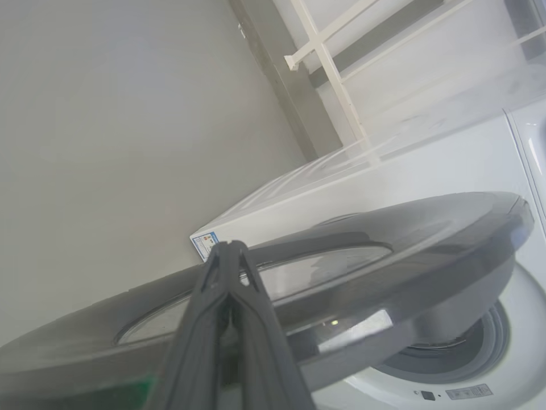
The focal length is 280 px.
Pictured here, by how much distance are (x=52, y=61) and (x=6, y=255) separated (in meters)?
0.455

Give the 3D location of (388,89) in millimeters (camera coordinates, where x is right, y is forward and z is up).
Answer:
(402, 999, 403)

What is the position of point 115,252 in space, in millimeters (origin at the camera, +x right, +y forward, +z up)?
(-353, 589, -109)

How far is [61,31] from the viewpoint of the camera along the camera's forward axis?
1.975 ft

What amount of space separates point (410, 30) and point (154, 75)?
803 millimetres

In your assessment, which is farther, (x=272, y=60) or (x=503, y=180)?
(x=272, y=60)

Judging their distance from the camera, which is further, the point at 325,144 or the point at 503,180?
the point at 325,144

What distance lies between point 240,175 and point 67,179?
0.496 meters

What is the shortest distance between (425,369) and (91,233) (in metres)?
0.710

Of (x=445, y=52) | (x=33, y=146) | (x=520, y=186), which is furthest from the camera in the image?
(x=445, y=52)

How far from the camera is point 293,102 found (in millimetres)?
1086

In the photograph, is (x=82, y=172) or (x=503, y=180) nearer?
(x=503, y=180)

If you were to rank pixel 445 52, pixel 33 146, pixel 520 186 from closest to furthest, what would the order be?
pixel 520 186 < pixel 33 146 < pixel 445 52

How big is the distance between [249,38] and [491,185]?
3.388ft

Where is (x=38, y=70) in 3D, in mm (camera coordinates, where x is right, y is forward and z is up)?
(-531, 549, 309)

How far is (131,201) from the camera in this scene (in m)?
0.642

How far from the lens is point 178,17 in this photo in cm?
87.3

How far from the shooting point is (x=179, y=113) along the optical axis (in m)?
0.800

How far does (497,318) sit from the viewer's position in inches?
16.40

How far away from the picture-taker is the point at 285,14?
1074 mm

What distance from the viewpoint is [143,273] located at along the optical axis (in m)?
0.622

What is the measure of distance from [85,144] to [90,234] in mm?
213

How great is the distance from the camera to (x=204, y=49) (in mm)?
919
